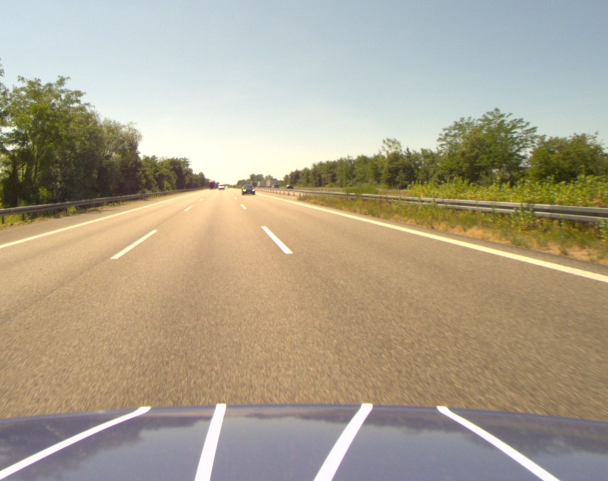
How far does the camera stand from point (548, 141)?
44.6m

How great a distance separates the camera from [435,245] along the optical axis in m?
11.3

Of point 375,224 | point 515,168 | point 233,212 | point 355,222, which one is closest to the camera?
point 375,224

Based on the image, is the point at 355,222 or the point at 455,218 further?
the point at 355,222

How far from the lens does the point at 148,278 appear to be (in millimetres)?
7518

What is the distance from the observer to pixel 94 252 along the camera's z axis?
10.5 meters

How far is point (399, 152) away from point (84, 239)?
230 ft

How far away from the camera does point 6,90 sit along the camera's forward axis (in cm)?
2589

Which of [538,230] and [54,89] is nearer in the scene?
[538,230]

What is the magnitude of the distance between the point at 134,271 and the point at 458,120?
5586cm

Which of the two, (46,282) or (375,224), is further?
(375,224)

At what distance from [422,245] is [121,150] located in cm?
4605

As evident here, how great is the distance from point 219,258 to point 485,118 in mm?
52415

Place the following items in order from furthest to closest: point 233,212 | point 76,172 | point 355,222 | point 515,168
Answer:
1. point 515,168
2. point 76,172
3. point 233,212
4. point 355,222

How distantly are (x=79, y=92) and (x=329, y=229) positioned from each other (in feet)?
74.9

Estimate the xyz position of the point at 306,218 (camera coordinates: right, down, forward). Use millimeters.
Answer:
(-94, -999, 19355)

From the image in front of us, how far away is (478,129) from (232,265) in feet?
174

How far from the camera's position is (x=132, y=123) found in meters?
49.6

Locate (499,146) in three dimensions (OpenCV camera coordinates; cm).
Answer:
(2070, -1064, 5155)

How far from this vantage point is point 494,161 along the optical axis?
188 feet

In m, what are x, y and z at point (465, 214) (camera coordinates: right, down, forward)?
(5.48, -1.03, 16.79)

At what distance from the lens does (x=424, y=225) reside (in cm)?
1523

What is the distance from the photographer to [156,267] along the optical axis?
8.54 metres
